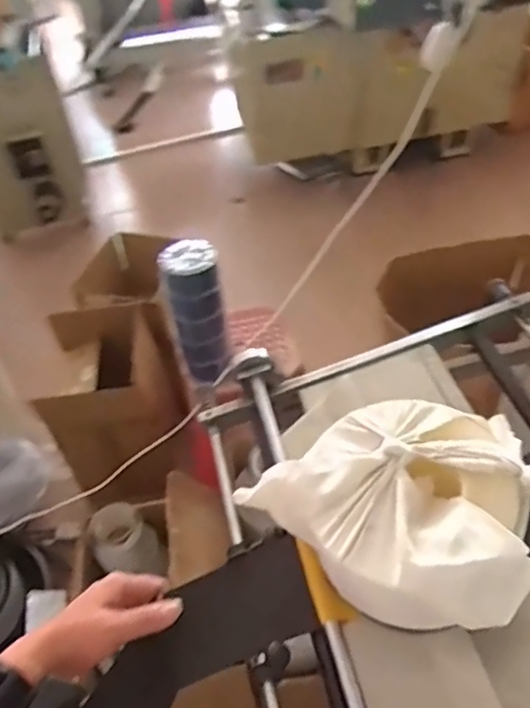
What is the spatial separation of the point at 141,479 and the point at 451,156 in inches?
74.30

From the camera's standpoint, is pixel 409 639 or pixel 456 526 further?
pixel 409 639

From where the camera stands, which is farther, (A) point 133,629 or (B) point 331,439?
(A) point 133,629

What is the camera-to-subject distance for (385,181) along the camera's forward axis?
235.0 centimetres

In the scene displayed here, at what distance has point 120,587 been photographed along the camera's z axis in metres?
0.545

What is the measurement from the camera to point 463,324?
634 mm

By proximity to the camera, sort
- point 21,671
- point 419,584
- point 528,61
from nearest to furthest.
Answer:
1. point 419,584
2. point 21,671
3. point 528,61

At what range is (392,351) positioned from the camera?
63.4cm

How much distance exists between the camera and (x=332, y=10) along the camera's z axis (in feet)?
6.679

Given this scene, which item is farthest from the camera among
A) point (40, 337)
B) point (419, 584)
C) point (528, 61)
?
point (528, 61)

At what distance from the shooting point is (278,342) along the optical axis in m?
1.454

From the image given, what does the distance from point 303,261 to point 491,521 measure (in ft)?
7.493

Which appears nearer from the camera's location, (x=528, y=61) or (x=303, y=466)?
(x=303, y=466)

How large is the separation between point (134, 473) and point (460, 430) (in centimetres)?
127.9

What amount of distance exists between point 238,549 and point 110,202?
228.1cm

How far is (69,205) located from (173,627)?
205.7cm

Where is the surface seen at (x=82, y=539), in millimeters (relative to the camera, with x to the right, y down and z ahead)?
(-395, 401, 1277)

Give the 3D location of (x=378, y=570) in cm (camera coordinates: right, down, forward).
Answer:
(7.5, 14.4, 39.9)

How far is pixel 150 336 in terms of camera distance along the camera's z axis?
145.9cm

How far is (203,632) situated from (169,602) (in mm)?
40

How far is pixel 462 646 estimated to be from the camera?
44.5cm

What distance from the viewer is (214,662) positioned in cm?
48.7

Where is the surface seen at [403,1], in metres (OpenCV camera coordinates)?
(0.444, -1.130, 1.890)
